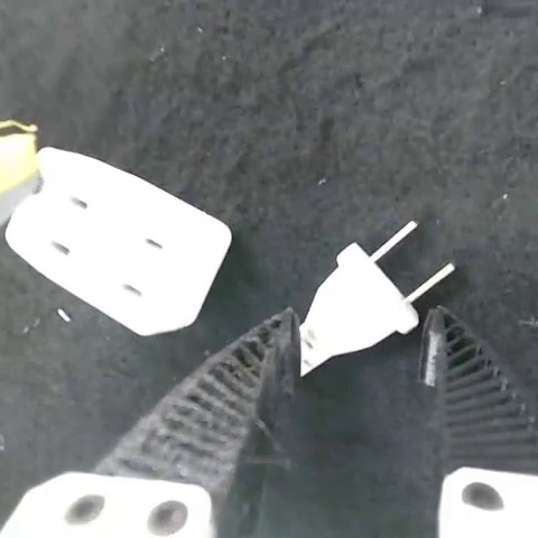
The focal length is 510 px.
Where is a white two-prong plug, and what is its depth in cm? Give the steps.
Pixel: (355, 305)
Opposite edges: (347, 246), (384, 338)
Span in the image = √((384 - 347)² + (338 - 246)²) = 99 px
Real span ≈ 2.3 cm
Depth = focal length · real span / span in the image = 510 · 2.3 / 99 = 11.8 cm
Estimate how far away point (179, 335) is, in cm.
13.6
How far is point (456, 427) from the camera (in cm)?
8.9
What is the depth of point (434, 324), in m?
0.116
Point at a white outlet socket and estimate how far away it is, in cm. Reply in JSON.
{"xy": [114, 241], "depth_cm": 11.8}
